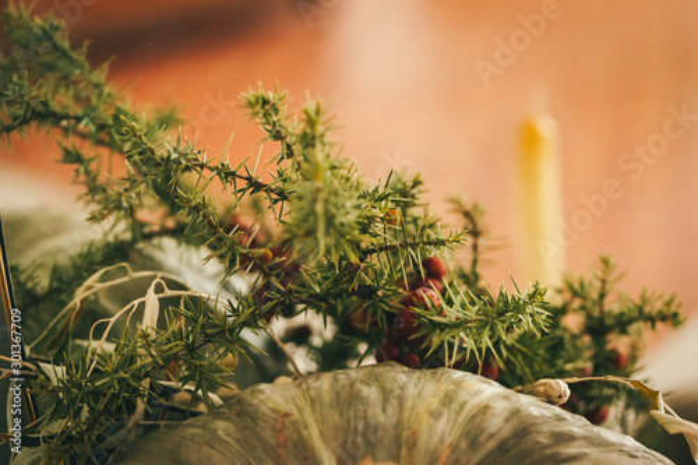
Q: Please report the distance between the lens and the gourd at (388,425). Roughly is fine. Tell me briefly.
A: The distance from the camera to the gourd at (388,425) is 0.33 m.
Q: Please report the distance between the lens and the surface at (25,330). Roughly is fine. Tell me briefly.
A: The distance from the camera to the surface at (25,330) is 0.40 m.
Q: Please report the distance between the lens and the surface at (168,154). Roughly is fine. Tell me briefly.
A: The distance from the camera to the surface at (168,154) is 0.33 m.
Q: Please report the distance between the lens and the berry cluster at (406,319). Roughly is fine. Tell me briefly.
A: The distance from the camera to the berry cluster at (406,319) is 0.36 m.
